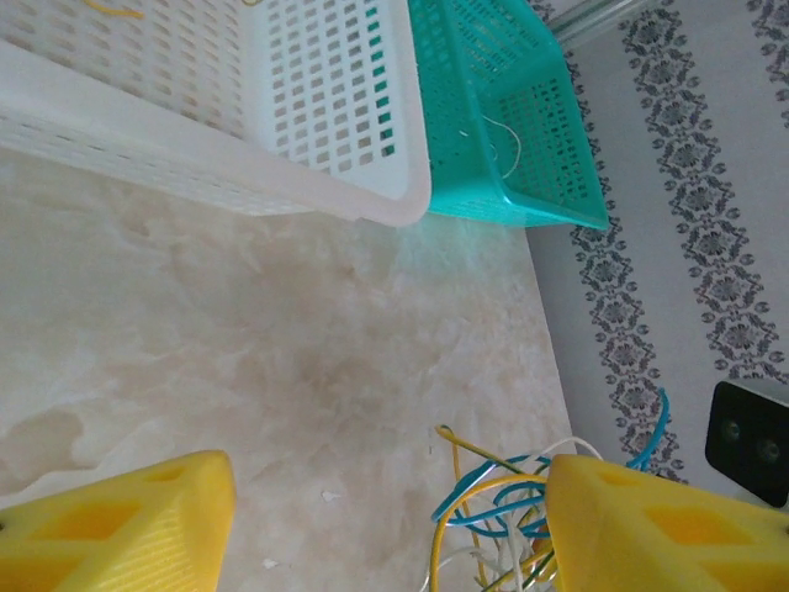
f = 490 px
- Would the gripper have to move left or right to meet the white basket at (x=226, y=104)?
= left
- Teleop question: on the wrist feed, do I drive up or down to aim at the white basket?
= up
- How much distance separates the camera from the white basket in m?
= 0.293
